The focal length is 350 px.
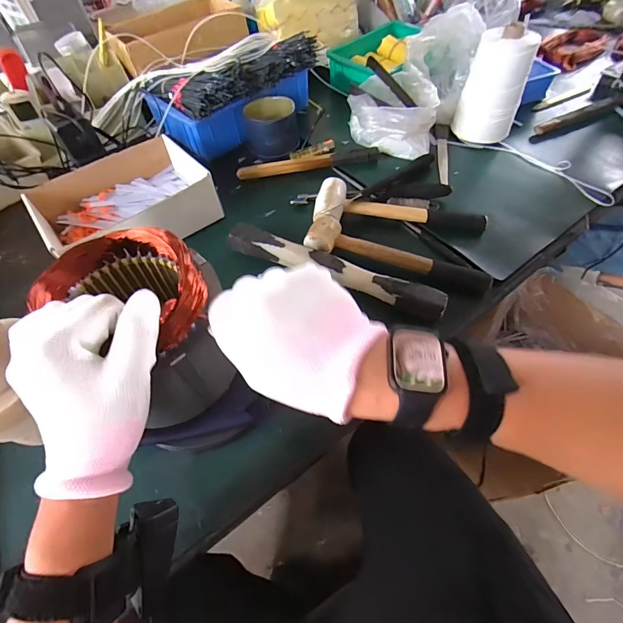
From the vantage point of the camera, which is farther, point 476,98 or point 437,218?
point 476,98

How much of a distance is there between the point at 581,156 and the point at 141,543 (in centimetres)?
100.3

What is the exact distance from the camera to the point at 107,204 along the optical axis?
1.901 feet

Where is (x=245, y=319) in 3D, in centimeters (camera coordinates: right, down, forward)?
(-4.0, 0.5, 21.4)

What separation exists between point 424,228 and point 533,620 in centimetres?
49.2

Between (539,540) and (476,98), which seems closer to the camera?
(476,98)

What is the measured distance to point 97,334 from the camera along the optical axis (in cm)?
22.9

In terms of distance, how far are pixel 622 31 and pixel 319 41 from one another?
83.0cm

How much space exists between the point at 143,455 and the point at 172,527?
13.0 centimetres

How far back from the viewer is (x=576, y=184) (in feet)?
1.938

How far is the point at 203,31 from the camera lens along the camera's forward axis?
737 millimetres

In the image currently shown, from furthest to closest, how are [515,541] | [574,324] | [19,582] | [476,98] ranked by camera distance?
[574,324] > [476,98] > [515,541] > [19,582]

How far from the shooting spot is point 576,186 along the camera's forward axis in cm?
58.9

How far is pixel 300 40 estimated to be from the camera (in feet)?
2.222

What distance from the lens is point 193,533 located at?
1.108ft

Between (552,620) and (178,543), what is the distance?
16.00 inches

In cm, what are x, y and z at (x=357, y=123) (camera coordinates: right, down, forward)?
(9.0, -36.5, 68.2)

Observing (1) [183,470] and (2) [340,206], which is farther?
(2) [340,206]

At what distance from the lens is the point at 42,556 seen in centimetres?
20.3

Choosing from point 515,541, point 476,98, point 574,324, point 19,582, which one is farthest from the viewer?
point 574,324

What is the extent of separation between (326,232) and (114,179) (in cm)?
39.6

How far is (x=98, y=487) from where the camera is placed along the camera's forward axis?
8.79 inches

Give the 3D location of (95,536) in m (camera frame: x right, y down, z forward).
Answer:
(-0.134, 0.140, 0.219)
